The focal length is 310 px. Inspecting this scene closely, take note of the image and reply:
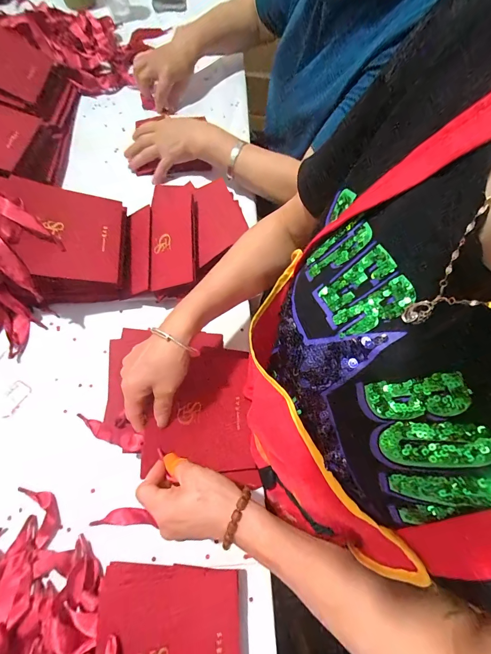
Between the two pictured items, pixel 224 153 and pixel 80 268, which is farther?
pixel 224 153

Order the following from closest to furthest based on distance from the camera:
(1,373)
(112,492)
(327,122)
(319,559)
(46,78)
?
(319,559) → (112,492) → (1,373) → (327,122) → (46,78)

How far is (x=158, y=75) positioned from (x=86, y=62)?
0.529 feet

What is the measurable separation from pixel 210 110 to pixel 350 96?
0.342 metres

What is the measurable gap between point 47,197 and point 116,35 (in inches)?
23.29

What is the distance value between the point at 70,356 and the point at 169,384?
0.214 m

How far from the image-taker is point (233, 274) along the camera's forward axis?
33.7cm

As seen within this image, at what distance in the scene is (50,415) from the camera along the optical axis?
0.410 m

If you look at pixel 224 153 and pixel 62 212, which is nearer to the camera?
pixel 62 212

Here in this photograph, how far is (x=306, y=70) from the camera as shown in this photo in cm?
47.9

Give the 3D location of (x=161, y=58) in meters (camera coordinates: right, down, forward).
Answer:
(-0.161, -0.513, 0.585)

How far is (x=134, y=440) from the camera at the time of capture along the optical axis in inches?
14.01

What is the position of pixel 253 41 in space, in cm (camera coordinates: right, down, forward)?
(1.8, -64.8, 69.6)

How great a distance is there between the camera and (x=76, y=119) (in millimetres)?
589

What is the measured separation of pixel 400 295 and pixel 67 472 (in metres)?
0.434

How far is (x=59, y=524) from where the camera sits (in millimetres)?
367

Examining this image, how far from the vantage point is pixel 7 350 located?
16.93 inches

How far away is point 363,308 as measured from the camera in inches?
6.72

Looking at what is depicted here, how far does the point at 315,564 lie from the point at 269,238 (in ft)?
1.013

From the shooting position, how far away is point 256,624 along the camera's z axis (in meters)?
0.345

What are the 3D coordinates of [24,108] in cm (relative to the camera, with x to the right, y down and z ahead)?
(-36.8, -36.5, 50.9)

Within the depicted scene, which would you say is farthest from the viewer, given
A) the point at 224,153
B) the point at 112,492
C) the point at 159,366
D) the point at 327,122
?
the point at 224,153

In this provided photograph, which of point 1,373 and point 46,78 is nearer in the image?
point 1,373
